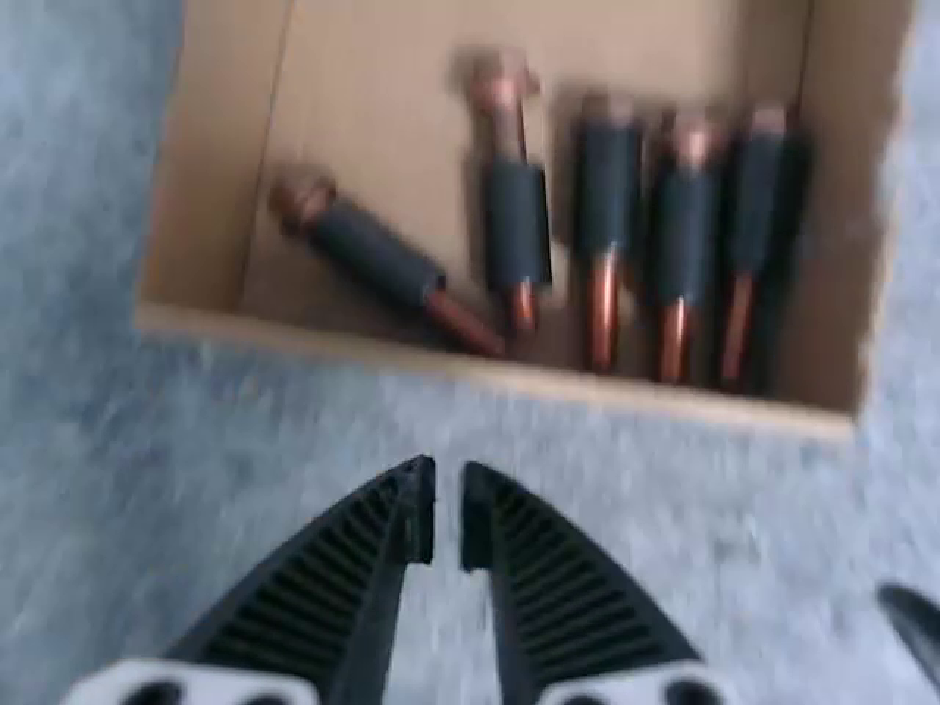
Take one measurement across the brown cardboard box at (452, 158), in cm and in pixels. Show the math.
Physical span ≈ 16.3 cm
Edge pixels: (167, 117), (885, 221)
Apparent span = √((885 − 167)² + (221 − 117)²) = 725 px
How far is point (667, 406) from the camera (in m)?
0.14
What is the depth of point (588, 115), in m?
0.19
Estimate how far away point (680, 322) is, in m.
0.18
